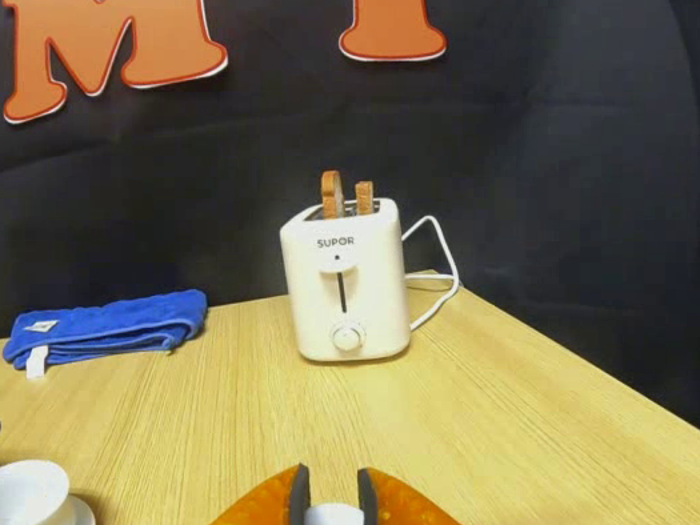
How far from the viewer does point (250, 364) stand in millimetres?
508

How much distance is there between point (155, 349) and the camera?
1.877 feet

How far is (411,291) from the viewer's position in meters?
0.697

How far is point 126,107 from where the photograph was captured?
0.569 meters

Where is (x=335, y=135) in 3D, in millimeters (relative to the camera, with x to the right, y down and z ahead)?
(-21, -228, 647)

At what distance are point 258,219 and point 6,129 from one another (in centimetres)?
49.8

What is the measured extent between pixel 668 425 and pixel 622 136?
513 mm

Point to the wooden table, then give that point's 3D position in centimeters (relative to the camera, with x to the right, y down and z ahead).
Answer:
[538, 460], at (14.1, 16.1, 26.1)

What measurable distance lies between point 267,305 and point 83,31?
0.633 metres

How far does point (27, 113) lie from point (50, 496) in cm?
67.0

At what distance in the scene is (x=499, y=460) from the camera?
0.890 feet

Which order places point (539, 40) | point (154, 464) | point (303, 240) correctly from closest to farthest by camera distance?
point (154, 464), point (303, 240), point (539, 40)

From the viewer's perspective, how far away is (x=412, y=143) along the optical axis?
26.28 inches

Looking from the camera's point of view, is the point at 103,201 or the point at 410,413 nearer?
the point at 410,413

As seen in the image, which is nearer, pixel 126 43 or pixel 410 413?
pixel 410 413

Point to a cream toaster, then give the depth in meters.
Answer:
[344, 280], 0.442 meters

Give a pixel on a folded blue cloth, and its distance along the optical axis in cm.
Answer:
(106,323), 61.7 cm

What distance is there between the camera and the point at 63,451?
31.5 centimetres

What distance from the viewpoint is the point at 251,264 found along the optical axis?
0.717 meters

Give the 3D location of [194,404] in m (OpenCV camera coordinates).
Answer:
(-0.166, 0.172, 0.412)
